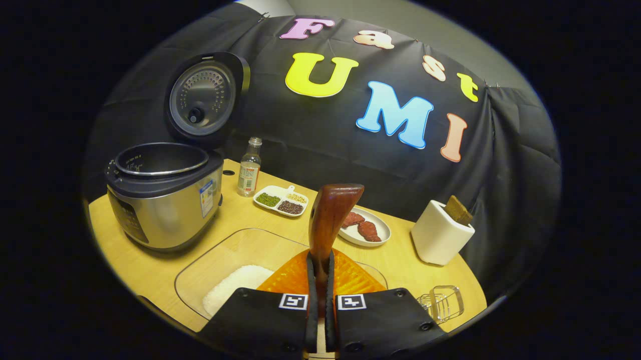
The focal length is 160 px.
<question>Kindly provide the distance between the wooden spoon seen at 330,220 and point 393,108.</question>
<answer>32.2 inches.</answer>
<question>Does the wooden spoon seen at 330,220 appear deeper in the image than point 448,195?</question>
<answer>No.</answer>
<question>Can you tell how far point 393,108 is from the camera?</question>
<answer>26.8 inches.</answer>
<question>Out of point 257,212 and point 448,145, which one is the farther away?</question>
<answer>Point 448,145.</answer>
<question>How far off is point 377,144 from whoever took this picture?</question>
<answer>29.0 inches.</answer>
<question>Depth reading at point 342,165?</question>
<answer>30.5 inches.</answer>
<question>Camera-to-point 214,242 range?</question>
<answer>10.1 inches.</answer>
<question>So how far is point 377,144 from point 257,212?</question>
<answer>24.7 inches.</answer>
